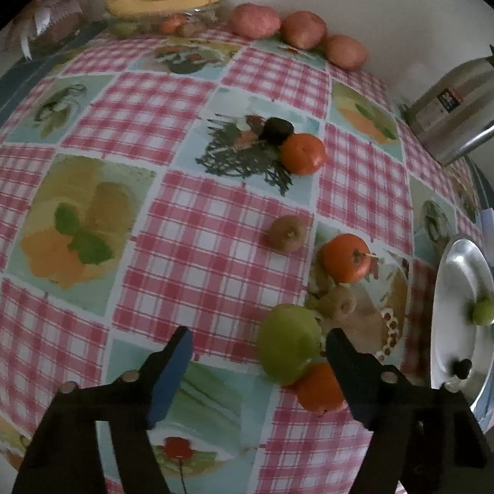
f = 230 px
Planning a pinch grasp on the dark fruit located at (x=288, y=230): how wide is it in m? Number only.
0.025
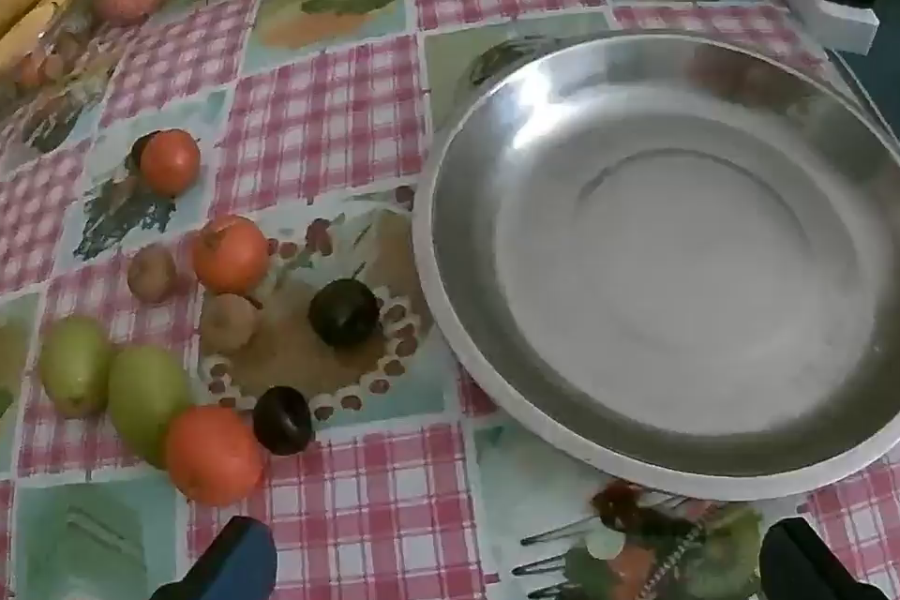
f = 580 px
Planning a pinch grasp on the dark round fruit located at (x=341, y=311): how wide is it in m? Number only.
0.028
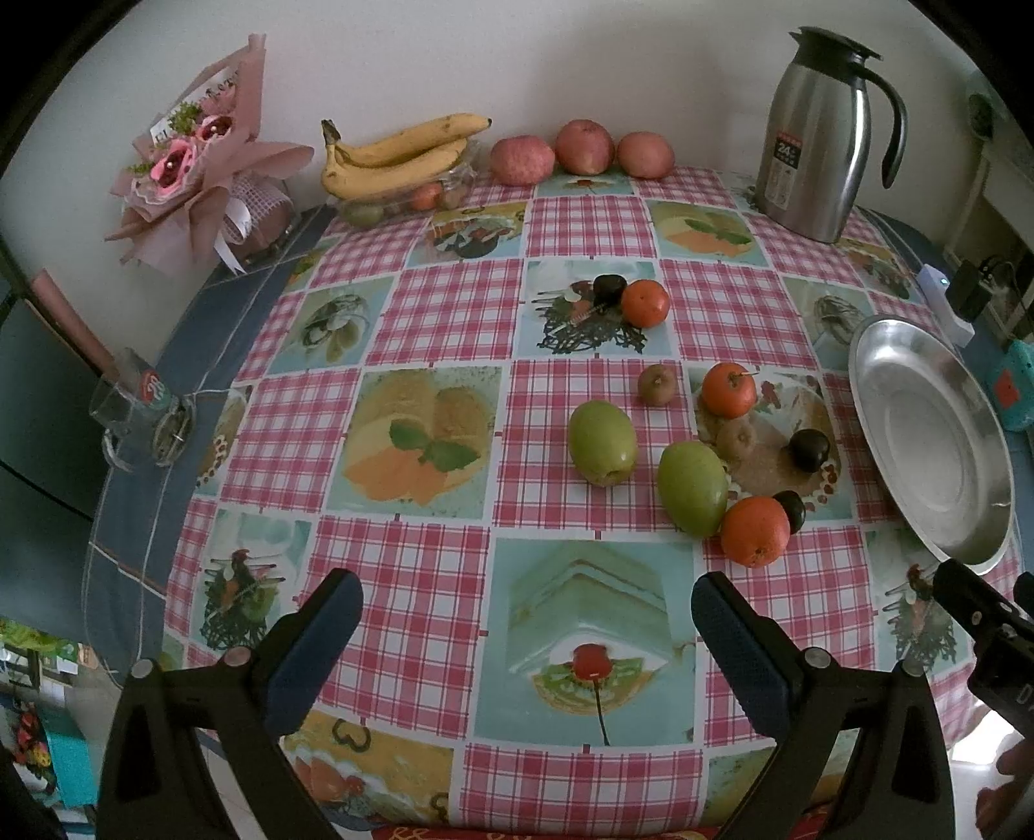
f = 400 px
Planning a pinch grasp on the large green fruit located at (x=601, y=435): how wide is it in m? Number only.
0.037
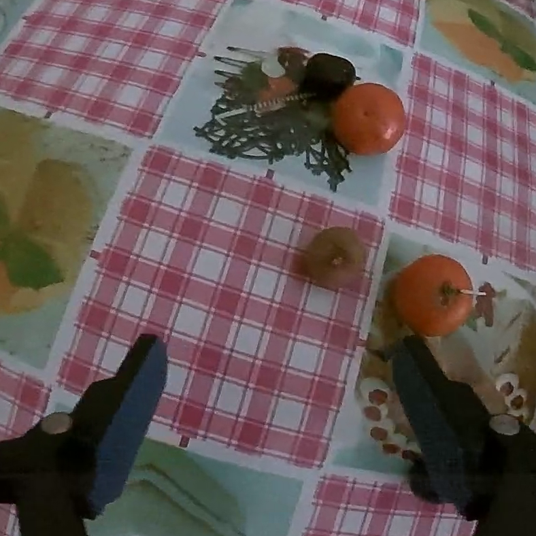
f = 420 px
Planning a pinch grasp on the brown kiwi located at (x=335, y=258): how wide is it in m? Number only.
0.027
